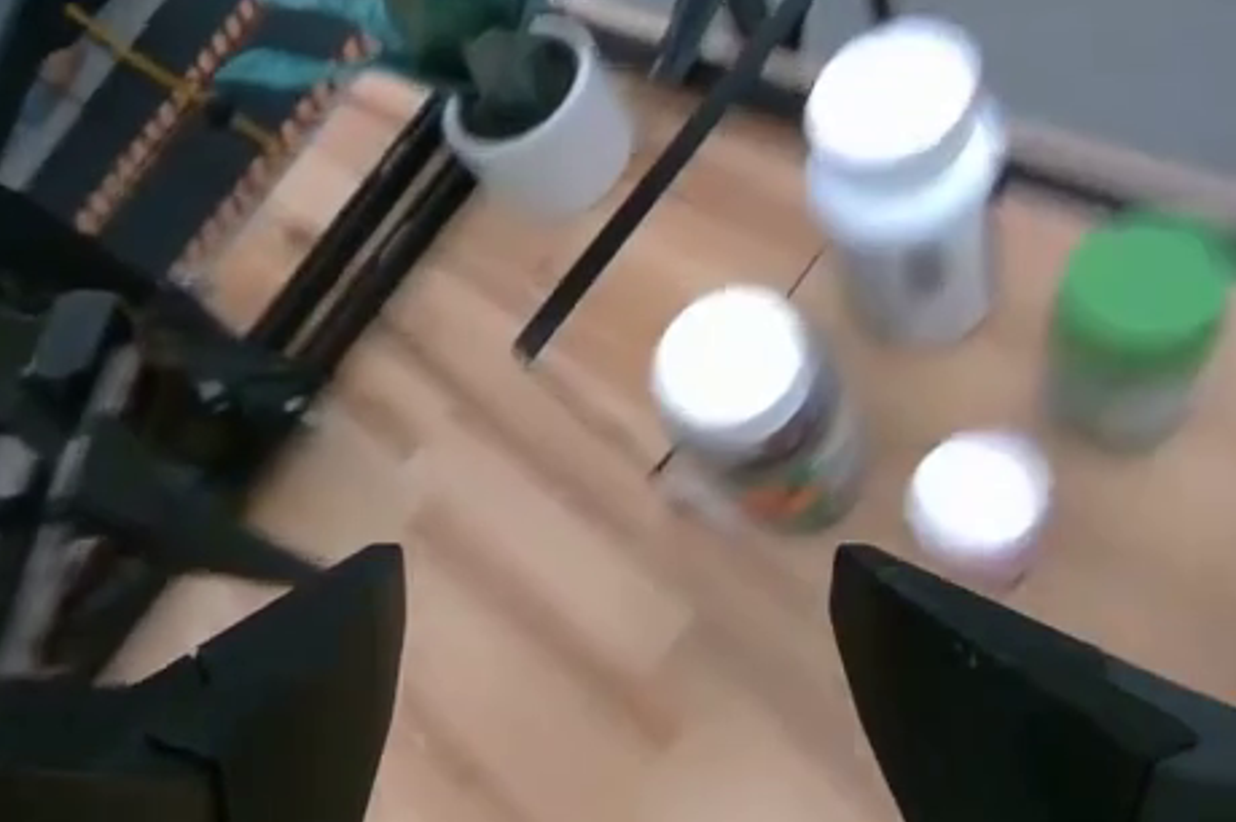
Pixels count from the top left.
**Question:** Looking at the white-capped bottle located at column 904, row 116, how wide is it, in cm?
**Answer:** 6.4 centimeters

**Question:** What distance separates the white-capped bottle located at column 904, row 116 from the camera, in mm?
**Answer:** 279 millimeters

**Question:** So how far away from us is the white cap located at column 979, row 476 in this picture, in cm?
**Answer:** 27.7 centimeters

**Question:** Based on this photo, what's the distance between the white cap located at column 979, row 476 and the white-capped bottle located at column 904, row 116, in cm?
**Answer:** 11.8 centimeters

